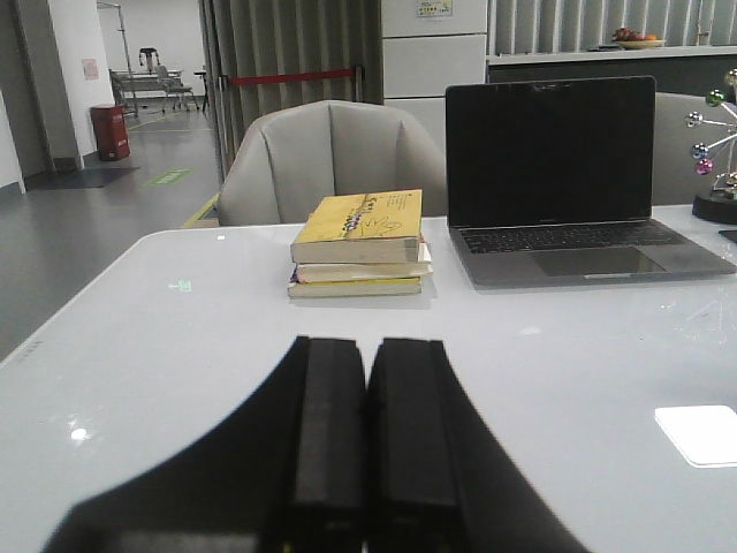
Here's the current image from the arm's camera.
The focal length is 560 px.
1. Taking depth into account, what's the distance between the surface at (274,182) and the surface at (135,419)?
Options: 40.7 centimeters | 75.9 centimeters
75.9 centimeters
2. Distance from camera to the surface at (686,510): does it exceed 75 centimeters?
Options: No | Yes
No
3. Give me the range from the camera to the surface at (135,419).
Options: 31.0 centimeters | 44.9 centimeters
44.9 centimeters
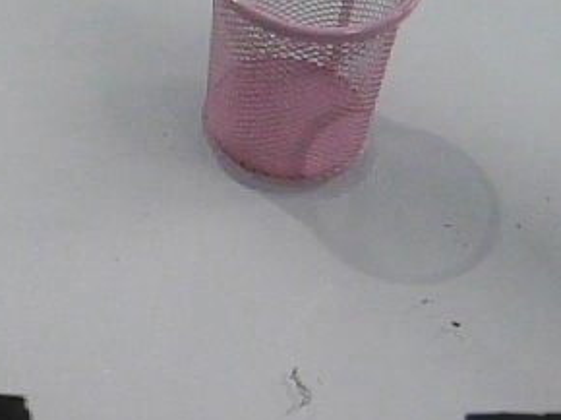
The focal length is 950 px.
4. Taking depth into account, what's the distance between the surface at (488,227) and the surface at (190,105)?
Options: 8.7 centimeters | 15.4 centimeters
15.4 centimeters
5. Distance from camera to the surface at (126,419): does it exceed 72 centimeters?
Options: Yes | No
No
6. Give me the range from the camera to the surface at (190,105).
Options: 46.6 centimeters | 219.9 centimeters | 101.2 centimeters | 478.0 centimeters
46.6 centimeters
